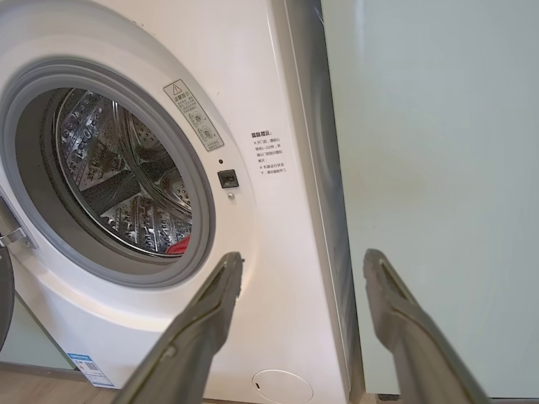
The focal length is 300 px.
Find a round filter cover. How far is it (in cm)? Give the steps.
Location: (282, 387)
Edge pixels: (254, 385), (312, 390)
Size in pixels = √((312 − 254)² + (390 − 385)²) = 58 px
True size ≈ 10.6 cm
Distance from the camera = focal length × true size / size in pixels = 300 × 10.6 / 58 = 54.8 cm
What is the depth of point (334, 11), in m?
0.258
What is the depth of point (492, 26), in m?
0.245
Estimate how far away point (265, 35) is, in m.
0.268
